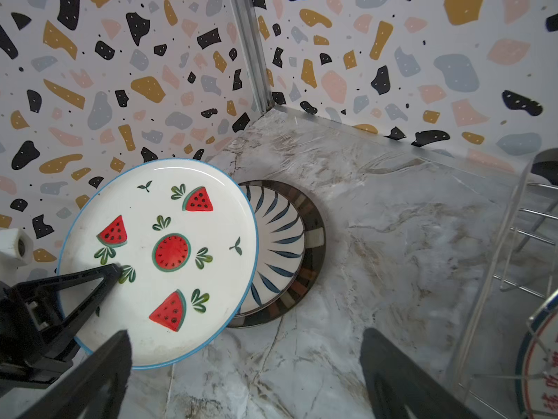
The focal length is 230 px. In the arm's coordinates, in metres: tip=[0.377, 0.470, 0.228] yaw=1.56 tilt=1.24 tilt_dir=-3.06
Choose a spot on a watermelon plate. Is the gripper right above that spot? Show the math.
Watermelon plate: at (171, 250)
Going straight down, the gripper lands at: (303, 406)
Gap right in the picture ≈ -0.111 m
Gap up in the picture ≈ 0.115 m
Picture right, in the arm's axes = (cos(yaw), sin(yaw)) = (cos(1.56), sin(1.56)) = (0.011, 1.000)
Picture up, in the arm's axes = (-sin(yaw), cos(yaw)) = (-1.000, 0.011)
Move = gap right × picture right + gap up × picture up = -0.111 × (0.011, 1.000) + 0.115 × (-1.000, 0.011) = (-0.116, -0.110) m
Target = tip + move = (0.377, 0.470) + (-0.116, -0.110) = (0.261, 0.360) m
Distance to move = √((-0.116)² + (-0.110)²) = 0.160 m
Lined up (within 0.02 m)? 0.160 ≥ 0.02, so no
